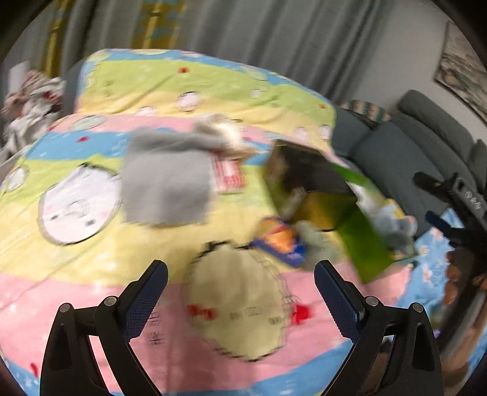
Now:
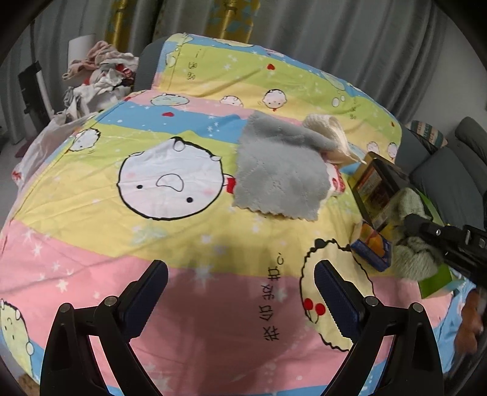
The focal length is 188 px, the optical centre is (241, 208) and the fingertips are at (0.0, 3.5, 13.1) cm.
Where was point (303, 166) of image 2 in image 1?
[183, 173]
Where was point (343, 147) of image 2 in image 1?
[234, 142]
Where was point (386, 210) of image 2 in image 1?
[297, 199]
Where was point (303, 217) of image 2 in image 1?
[189, 223]
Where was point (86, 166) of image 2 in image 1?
[17, 206]
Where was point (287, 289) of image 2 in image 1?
[172, 296]
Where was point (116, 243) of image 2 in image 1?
[41, 269]
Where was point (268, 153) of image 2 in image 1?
[148, 167]
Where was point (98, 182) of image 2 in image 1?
[26, 218]
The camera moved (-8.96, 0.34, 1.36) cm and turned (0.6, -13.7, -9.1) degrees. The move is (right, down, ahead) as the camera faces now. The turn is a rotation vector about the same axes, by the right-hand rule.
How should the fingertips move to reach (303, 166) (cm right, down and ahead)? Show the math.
Match in image 1: (183, 173)
Lens distortion: too large to triangulate
Depth: about 22.7 cm
Right of the camera: about 8.0 cm
Down from the camera: about -5.4 cm
Offset = (right, down, depth) - fingertips = (8.0, -5.4, 22.7) - (0.0, 3.5, 13.1) = (8.0, -8.9, 9.6) cm
Would closing now pinch that exact spot? no
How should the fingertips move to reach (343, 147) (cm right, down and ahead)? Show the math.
Match in image 1: (234, 142)
Lens distortion: too large to triangulate
Depth: about 24.8 cm
Right of the camera: about 15.8 cm
Down from the camera: about -9.5 cm
Offset = (right, down, depth) - fingertips = (15.8, -9.5, 24.8) - (0.0, 3.5, 13.1) = (15.8, -13.0, 11.7) cm
Would closing now pinch that exact spot? no
